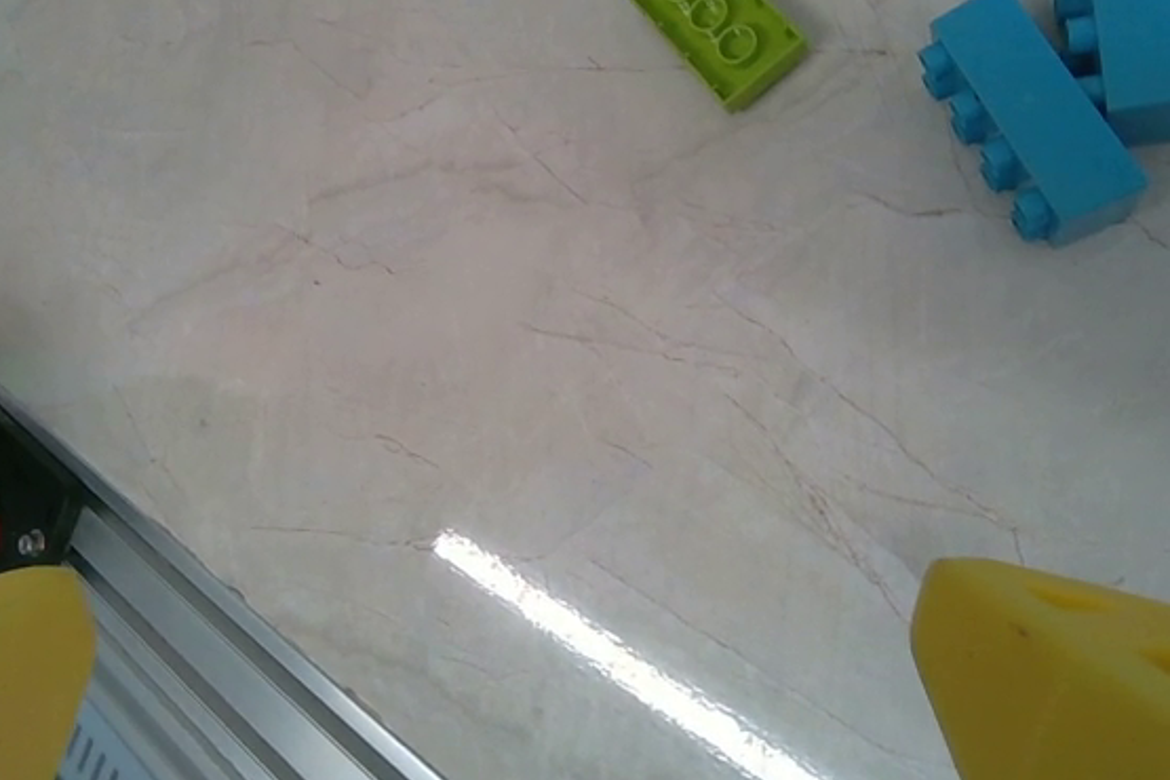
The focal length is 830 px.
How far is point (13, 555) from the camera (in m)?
0.416
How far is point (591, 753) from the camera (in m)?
0.263
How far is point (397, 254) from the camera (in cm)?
33.9
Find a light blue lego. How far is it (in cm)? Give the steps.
Location: (989, 64)
Edge pixels: (953, 11), (1098, 229)
Size in the image = √((1098 - 953)² + (229 - 11)²) = 262 px
Real size ≈ 6.6 cm
Depth = focal length × real size / size in the image = 830 × 6.6 / 262 = 20.9 cm
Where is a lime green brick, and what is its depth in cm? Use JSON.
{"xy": [728, 28], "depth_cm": 27.3}
